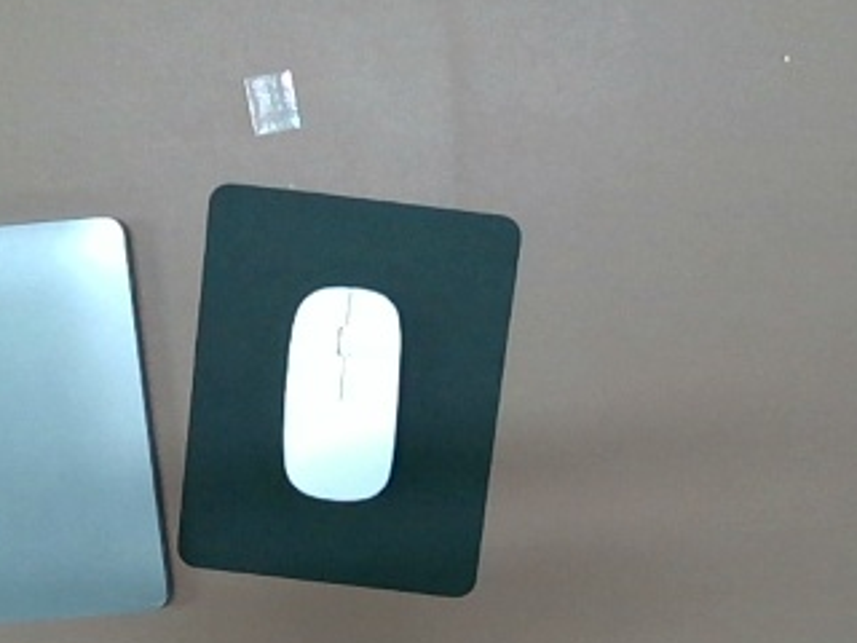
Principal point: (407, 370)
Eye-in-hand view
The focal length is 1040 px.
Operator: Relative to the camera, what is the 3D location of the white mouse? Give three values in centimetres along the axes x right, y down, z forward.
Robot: (-3.3, 1.4, 55.0)
